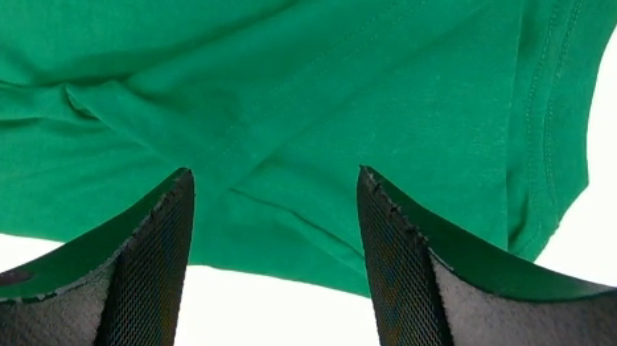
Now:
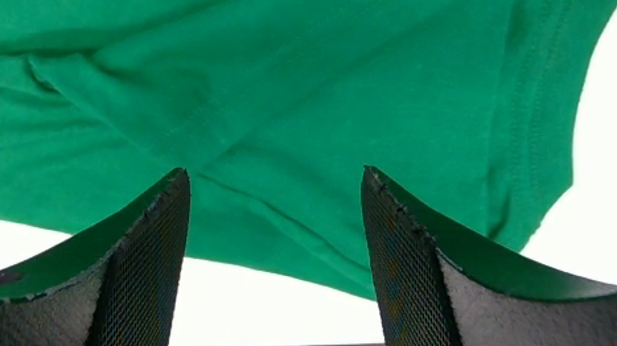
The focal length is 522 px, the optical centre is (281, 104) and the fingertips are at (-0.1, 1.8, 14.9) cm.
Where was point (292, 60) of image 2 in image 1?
[318, 77]
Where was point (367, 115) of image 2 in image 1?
[390, 126]
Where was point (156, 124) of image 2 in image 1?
[190, 143]
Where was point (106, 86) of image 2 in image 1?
[141, 110]
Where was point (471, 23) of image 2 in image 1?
[485, 35]
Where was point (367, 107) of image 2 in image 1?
[390, 119]
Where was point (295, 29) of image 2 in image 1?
[319, 48]
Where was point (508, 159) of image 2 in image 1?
[524, 163]
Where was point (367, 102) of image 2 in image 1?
[389, 114]
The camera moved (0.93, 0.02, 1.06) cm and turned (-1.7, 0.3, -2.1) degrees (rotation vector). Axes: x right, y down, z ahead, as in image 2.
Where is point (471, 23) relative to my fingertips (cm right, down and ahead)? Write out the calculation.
Same point in image 1: (485, 35)
Lens distortion: small
Without the rotation = (485, 35) rotated by (1.7, -0.3, 2.1) degrees = (485, 27)
Disparity in x = 485 - 471 = 14 px
Pixels from centre = 485 - 281 = 204 px
Depth = (focal length * move right - pixels from centre * move ahead) / disparity = (522 * 0.93 - 204 * 1.06) / 14 = (485.46 - 216.24) / 14 = 269.22 / 14 = 19.2 cm
Right of the camera = (x - centre x) * depth / focal length = (471 - 281) * 19.2 / 522 = 7.0 cm
Down from the camera = (y - centre y) * depth / focal length = (23 - 104) * 19.2 / 522 = -3.0 cm
Offset = (right, down, depth) - fingertips = (7.0, -3.0, 19.2) - (-0.1, 1.8, 14.9) = (7.1, -4.8, 4.3) cm
Would the fingertips close on that exact spot? no
